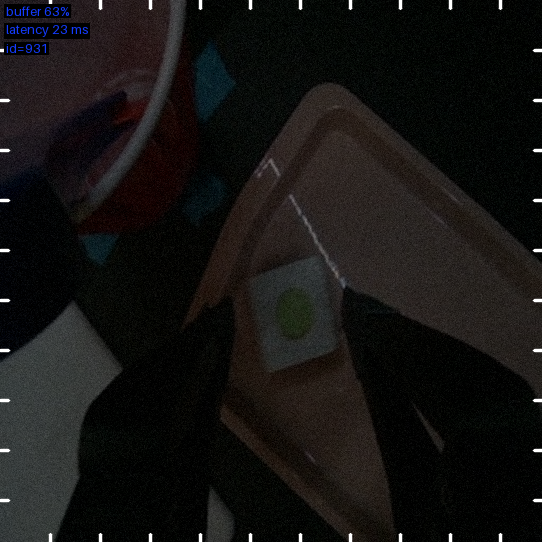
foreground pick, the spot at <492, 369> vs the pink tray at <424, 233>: The spot at <492, 369>.
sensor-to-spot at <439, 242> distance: 19 cm.
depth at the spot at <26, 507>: 18 cm.
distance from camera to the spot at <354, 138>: 18 cm.
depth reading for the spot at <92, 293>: 18 cm.
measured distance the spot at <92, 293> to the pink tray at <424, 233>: 19 cm.
